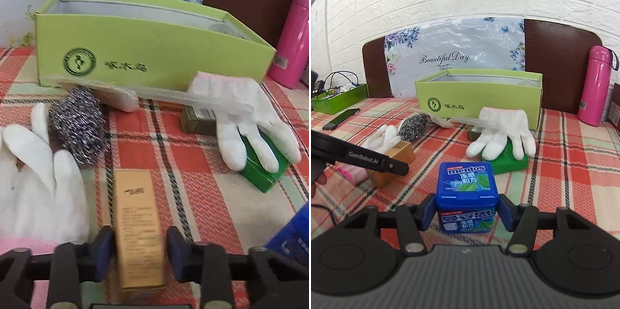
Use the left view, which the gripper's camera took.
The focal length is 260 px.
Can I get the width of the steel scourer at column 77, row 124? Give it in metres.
~0.047 metres

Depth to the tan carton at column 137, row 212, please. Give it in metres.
~0.139 metres

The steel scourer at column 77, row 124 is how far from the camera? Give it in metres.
~0.191 metres

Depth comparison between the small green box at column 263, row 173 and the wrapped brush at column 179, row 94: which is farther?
The wrapped brush

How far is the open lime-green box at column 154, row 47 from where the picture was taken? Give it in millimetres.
~256 millimetres

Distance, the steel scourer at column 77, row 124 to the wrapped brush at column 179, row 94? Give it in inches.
~4.7 inches

